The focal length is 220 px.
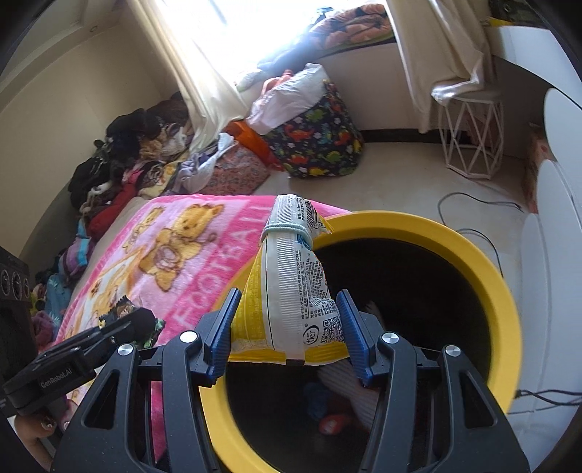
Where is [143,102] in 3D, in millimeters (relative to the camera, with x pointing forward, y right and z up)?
(1762, -1651, 1549)

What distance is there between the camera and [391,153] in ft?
3.77

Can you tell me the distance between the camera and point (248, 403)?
0.17 meters

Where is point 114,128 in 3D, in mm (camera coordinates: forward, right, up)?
(1241, -1443, 909)

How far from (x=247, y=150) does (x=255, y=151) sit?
0.253 ft

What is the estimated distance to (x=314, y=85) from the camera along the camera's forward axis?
898 millimetres

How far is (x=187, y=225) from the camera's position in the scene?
1.418ft

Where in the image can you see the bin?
(483, 277)

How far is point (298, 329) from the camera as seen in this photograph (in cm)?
9.2

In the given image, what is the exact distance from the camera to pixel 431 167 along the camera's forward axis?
3.104ft

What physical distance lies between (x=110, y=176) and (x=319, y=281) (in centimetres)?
192.0

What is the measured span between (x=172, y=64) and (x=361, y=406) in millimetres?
2101

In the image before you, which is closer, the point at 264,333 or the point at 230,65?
the point at 264,333

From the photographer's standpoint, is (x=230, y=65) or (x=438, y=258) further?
(x=230, y=65)

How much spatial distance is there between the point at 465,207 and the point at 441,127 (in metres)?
0.44

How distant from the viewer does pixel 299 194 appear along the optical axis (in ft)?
4.16

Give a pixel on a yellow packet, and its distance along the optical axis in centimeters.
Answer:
[291,290], 9.6 centimeters

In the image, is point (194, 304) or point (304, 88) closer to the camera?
point (194, 304)

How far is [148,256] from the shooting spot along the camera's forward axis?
1.391 ft
